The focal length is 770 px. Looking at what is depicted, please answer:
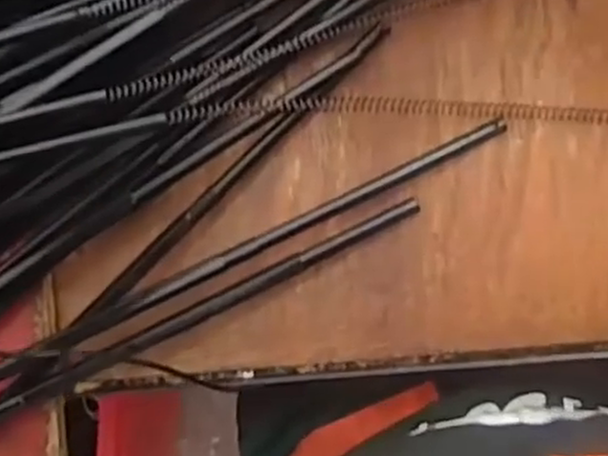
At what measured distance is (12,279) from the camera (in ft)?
1.459

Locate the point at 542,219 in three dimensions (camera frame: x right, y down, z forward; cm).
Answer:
(13.2, -0.5, 42.7)

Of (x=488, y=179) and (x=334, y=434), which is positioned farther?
(x=334, y=434)

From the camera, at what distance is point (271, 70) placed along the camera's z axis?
440 millimetres

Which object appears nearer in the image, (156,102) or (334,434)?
(156,102)

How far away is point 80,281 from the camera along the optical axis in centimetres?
45.8

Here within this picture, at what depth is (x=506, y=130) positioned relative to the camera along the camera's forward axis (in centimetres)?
42.7

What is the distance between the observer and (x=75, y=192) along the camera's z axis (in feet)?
1.459

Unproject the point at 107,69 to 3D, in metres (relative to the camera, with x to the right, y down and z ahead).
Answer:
(-0.107, -0.086, 0.415)

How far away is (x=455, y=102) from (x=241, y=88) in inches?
4.78

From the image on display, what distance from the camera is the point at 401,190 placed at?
1.432 ft

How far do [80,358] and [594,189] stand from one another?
30.4cm

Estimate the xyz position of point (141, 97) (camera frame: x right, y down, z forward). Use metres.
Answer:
(-0.091, -0.073, 0.428)

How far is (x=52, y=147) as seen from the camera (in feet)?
1.411

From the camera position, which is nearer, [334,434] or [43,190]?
[43,190]

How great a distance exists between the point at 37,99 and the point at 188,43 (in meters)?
0.088

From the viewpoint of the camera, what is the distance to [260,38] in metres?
0.436

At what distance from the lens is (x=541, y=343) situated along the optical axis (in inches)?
16.78

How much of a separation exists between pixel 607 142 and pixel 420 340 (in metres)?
0.149

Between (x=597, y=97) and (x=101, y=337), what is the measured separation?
0.308m

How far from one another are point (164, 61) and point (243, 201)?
91 millimetres
